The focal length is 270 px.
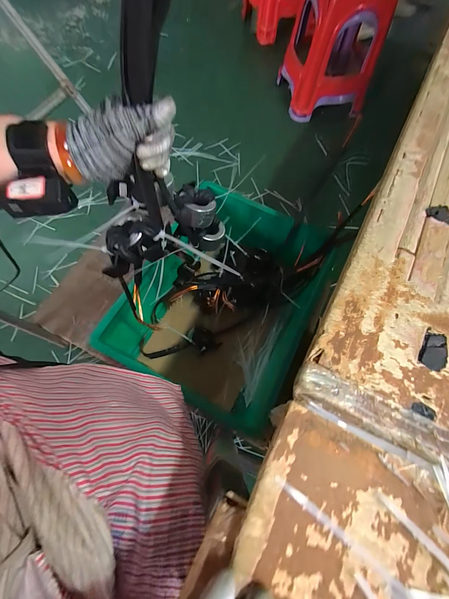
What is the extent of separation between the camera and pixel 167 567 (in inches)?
11.18

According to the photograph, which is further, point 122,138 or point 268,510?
point 122,138

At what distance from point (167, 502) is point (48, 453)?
140 millimetres

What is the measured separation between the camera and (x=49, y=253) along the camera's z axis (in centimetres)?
105.0

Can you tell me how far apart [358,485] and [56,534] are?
27.8 centimetres

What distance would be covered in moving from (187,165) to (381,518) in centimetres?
132.3

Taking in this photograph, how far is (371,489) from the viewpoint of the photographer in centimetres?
20.8

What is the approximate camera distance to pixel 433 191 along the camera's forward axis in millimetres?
307

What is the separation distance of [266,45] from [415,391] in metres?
1.980

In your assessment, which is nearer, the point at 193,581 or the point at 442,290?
the point at 193,581

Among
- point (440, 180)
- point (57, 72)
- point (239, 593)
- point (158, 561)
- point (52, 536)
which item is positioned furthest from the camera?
point (57, 72)

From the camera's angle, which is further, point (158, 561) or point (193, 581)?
point (158, 561)

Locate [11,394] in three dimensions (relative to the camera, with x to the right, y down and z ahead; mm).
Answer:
(-244, 109, 308)

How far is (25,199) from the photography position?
0.866ft

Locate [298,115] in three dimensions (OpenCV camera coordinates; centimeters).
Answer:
(36.0, -89.4, 131.3)

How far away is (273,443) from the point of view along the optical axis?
21.8cm

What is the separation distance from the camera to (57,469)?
27.4 centimetres

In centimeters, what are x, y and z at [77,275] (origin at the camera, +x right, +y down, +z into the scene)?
(-48.2, -7.8, 88.2)

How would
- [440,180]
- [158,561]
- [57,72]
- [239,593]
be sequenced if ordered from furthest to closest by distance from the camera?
[57,72] > [440,180] > [158,561] > [239,593]

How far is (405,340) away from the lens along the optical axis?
0.243m

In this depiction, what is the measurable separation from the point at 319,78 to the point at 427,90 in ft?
3.513

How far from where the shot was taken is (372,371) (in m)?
0.231

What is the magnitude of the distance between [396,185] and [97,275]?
2.708ft
